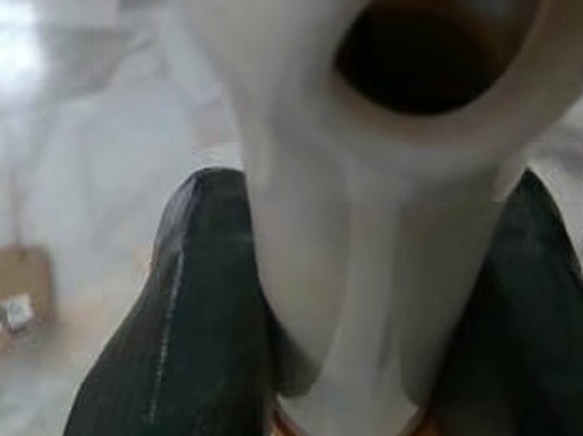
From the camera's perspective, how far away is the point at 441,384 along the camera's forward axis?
8.4 centimetres

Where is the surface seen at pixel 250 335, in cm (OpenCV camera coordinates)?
(-0.4, 1.0, 6.9)

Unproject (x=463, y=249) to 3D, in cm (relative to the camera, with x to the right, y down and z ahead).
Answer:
(1.4, 0.3, 6.4)

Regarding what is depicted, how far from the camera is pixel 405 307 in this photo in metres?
0.067

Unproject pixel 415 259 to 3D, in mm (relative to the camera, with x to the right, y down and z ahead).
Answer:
(10, 3, 62)

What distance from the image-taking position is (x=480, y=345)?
0.241 ft

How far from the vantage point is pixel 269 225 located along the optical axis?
65mm

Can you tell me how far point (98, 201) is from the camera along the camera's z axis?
1.133 metres

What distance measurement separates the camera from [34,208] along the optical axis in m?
1.134

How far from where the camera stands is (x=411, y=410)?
8.5cm

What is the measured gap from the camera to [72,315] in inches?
39.04

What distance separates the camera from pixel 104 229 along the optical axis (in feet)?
3.584
